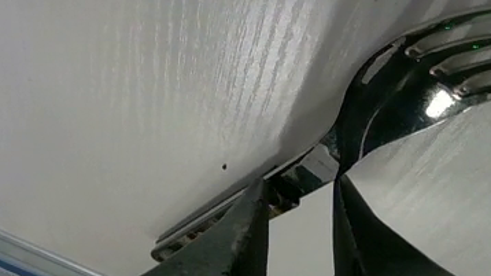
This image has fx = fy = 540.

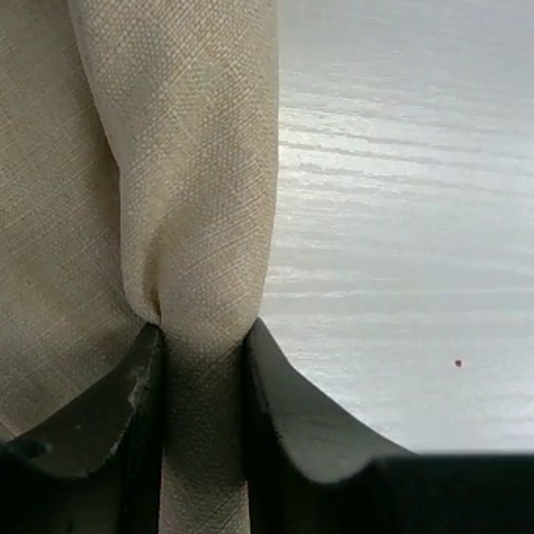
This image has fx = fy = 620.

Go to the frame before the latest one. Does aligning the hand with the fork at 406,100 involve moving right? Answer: Yes
